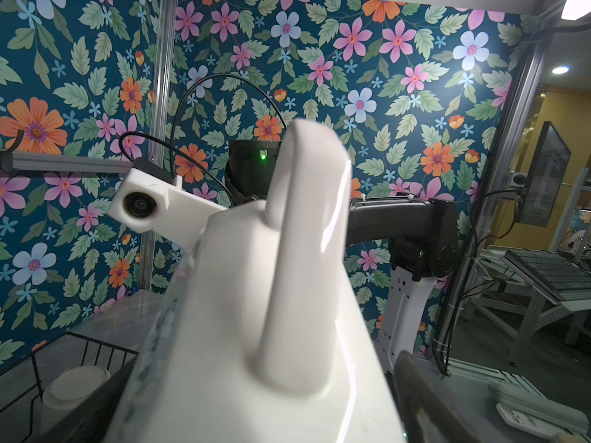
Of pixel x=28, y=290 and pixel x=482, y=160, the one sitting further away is pixel x=482, y=160.
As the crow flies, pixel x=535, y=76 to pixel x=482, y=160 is 22.1 centimeters.
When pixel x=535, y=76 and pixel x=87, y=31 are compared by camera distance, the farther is pixel x=535, y=76.
